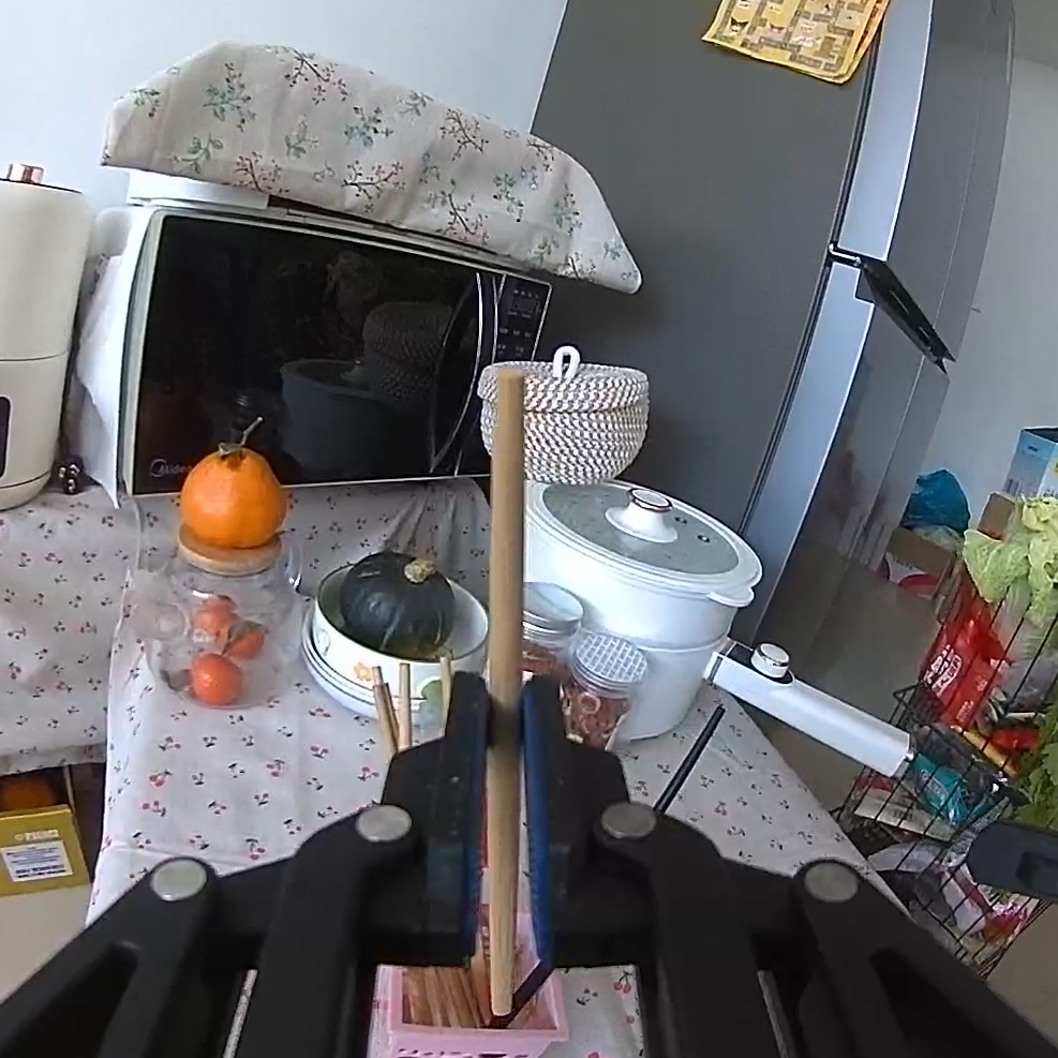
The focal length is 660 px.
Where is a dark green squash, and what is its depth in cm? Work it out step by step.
Pixel: (398, 600)
Opposite edges: (339, 590), (455, 618)
Size in the image = sqrt((455 - 339)**2 + (618 - 590)**2) = 119 px
Real size ~ 9.7 cm
Depth = focal length * real size / size in the image = 660 * 9.7 / 119 = 53.8 cm
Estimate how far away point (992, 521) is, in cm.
105.2
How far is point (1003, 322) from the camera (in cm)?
211.1
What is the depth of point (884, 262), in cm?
60.5
